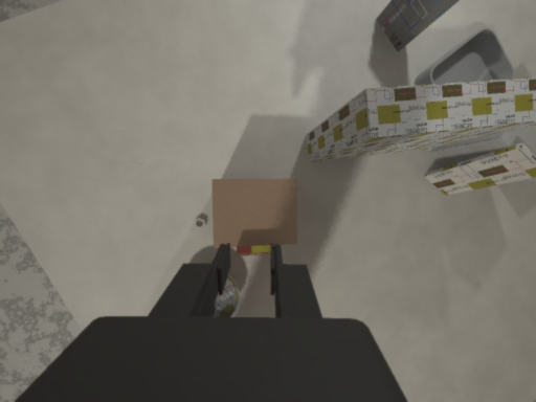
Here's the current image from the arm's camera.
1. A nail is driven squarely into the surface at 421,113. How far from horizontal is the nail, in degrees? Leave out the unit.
90
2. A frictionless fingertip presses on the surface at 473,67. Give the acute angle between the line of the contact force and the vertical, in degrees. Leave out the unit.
0
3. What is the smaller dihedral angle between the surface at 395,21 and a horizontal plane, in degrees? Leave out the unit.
90
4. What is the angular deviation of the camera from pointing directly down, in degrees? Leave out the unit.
9
